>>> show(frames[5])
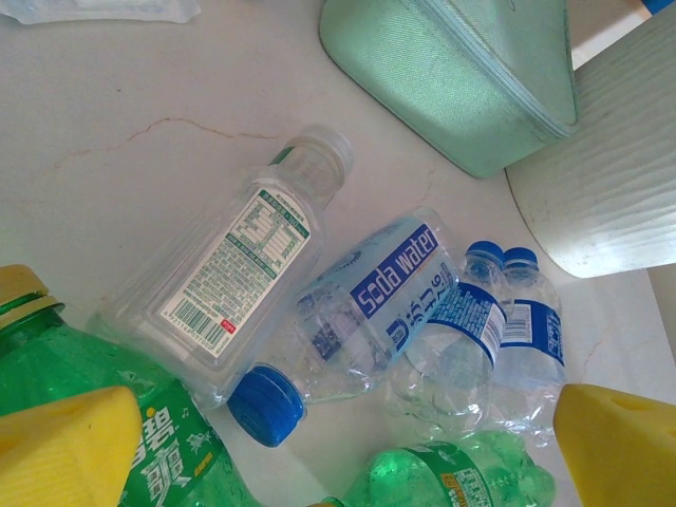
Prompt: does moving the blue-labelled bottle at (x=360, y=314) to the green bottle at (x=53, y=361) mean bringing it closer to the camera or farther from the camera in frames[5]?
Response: closer

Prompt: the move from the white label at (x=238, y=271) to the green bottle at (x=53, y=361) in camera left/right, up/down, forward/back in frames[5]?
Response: left 2.0 inches, down 1.1 inches, back 1.2 inches

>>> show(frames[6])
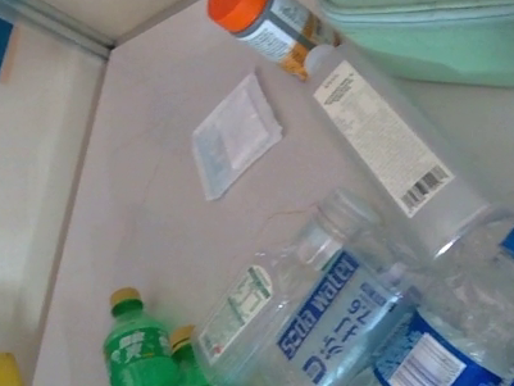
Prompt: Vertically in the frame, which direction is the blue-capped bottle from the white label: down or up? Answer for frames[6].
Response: down

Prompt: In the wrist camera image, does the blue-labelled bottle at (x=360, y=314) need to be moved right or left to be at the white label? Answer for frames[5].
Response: left

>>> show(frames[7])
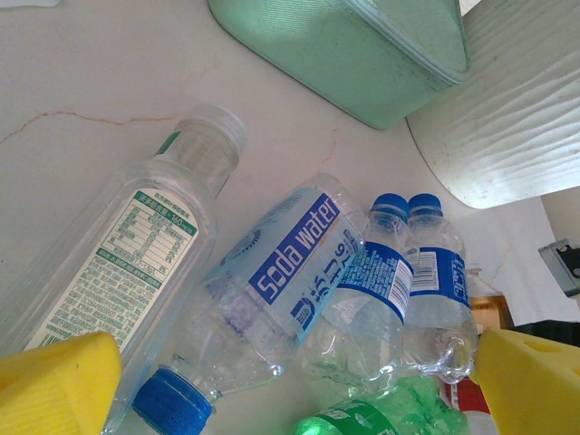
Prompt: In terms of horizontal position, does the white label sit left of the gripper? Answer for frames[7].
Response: yes

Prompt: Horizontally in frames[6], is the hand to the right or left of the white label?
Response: left

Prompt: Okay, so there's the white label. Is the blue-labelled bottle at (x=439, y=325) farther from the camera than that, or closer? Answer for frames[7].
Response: farther

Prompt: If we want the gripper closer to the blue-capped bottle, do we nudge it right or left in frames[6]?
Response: right

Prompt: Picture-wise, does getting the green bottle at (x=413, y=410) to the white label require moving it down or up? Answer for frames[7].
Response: up

